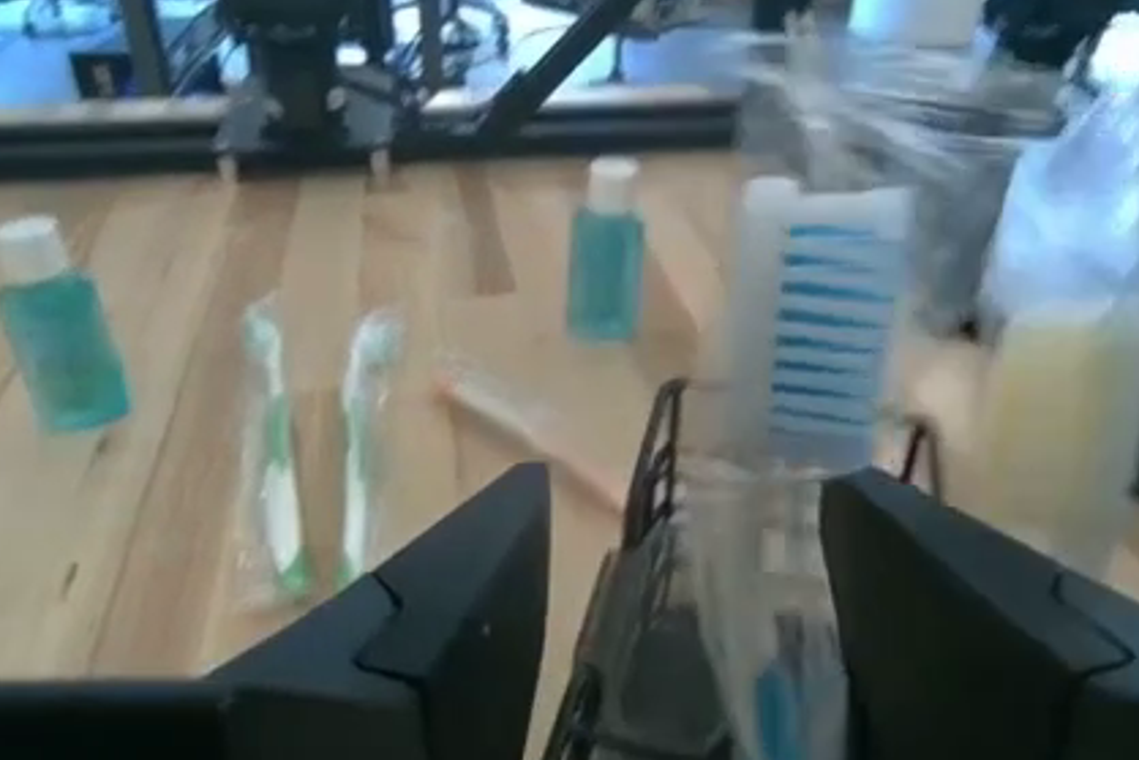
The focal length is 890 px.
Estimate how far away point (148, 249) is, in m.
0.533
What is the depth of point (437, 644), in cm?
6.2
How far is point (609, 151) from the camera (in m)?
0.699
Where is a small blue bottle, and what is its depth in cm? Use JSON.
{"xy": [50, 306], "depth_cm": 35.4}
